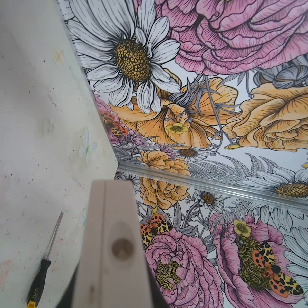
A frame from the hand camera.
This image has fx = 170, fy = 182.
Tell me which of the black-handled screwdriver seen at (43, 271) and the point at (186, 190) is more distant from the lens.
The point at (186, 190)
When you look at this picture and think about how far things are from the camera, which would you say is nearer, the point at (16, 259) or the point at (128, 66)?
The point at (16, 259)
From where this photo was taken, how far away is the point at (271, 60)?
About 374 millimetres
